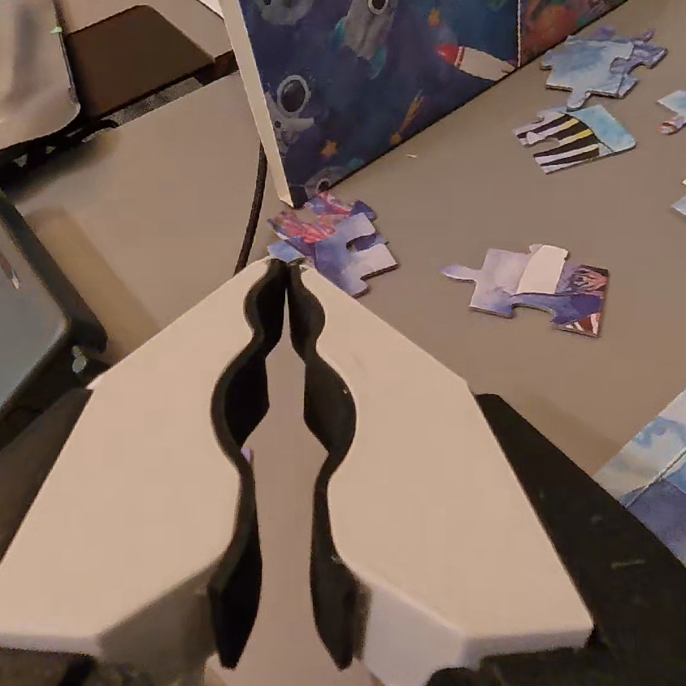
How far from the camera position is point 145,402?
9.2 cm

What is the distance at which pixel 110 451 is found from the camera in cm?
8.4

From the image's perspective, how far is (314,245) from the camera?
28.2cm

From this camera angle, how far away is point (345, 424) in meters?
0.099

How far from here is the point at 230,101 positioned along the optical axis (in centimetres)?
35.4

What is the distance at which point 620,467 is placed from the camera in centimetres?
21.9

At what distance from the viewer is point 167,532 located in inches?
2.90

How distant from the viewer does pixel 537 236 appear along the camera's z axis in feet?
0.922
